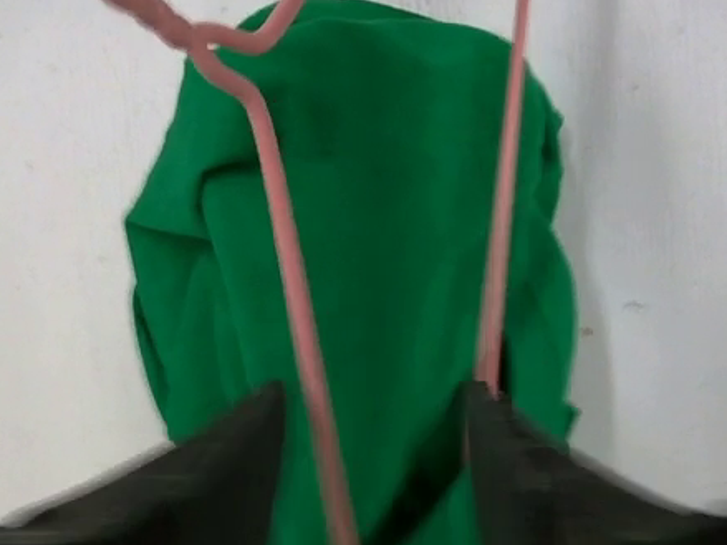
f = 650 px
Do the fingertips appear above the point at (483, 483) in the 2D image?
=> yes
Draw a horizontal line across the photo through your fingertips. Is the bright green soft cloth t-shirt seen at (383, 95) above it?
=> yes
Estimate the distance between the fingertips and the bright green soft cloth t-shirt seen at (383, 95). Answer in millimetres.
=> 166 millimetres
